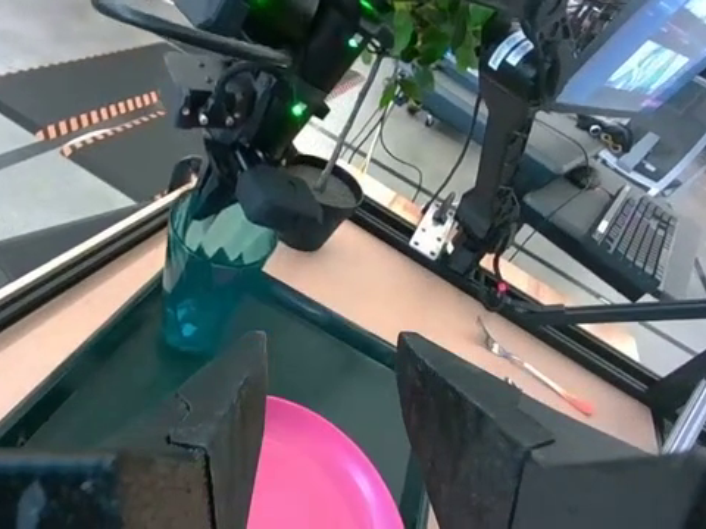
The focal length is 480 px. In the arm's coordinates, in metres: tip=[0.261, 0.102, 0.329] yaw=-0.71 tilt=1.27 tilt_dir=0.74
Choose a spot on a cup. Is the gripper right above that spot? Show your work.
Cup: pixel (203, 279)
Where the gripper would land: below the image
Error right in the image ≈ -0.017 m
Error up in the image ≈ 0.259 m
Image right, in the arm's axes = (cos(yaw), sin(yaw)) = (cos(-0.71), sin(-0.71)) = (0.758, -0.652)
Image up, in the arm's axes = (-sin(yaw), cos(yaw)) = (0.652, 0.758)
Move = error right × image right + error up × image up = -0.017 × (0.758, -0.652) + 0.259 × (0.652, 0.758) = (0.156, 0.207) m
Goal = tip + move = (0.261, 0.102) + (0.156, 0.207) = (0.417, 0.309) m
Distance to move = √(0.156² + 0.207²) = 0.259 m
Lined up (within 0.02 m)? 0.259 ≥ 0.02, so no
